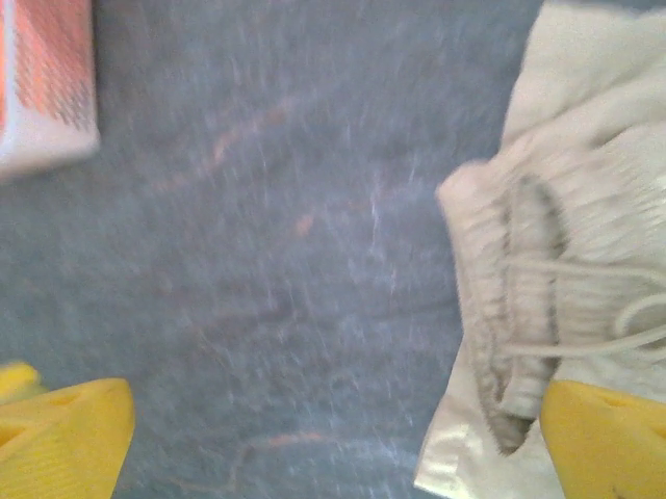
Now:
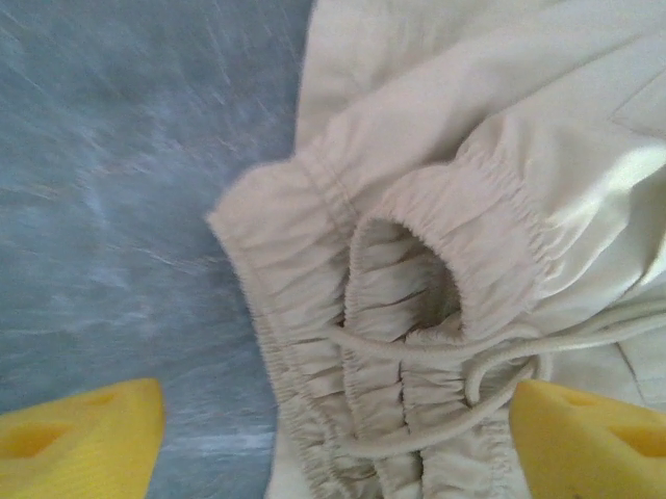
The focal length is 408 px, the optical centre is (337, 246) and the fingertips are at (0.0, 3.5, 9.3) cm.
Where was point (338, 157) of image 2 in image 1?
[516, 159]
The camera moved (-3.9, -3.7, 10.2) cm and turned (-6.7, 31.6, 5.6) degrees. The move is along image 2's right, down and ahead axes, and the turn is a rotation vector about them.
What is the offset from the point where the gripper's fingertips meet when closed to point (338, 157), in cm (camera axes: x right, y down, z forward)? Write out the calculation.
In image 1: (516, 159)
Lens distortion: small
Without the rotation = (516, 159) rotated by (6.7, -31.6, -5.6) degrees = (271, 109)
Parallax in x = 271 − 338 = -67 px
Pixels from centre = 271 − 337 = -66 px
Depth = (focal length × move right − pixels from centre × move ahead) / parallax = (408 × (-3.9) − (-66) × 10.2) / (-67) = (-1591.2 − (-673.2)) / (-67) = -918 / (-67) = 13.7 cm
Right of the camera = (x − centre x) × depth / focal length = (338 − 337) × 13.7 / 408 = 0.0 cm
Down from the camera = (y − centre y) × depth / focal length = (157 − 246) × 13.7 / 408 = -3.0 cm
Offset = (right, down, depth) − fingertips = (0.0, -3.0, 13.7) − (0.0, 3.5, 9.3) = (0.0, -6.5, 4.4) cm
Between the fingers? no
